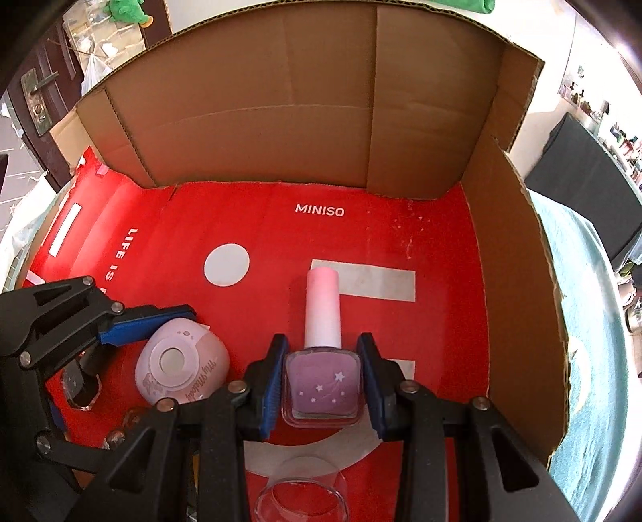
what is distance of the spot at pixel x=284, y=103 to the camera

The spot at pixel x=284, y=103 is at a depth of 12.0 cm.

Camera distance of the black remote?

This photo doesn't show any black remote.

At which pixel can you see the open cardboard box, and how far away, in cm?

x=421, y=121, 11.2 cm

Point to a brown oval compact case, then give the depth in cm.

I'd need a view that shows the brown oval compact case, and this one doesn't.

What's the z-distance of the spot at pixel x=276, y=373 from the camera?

The image puts the spot at pixel x=276, y=373 at a depth of 9.0 cm.

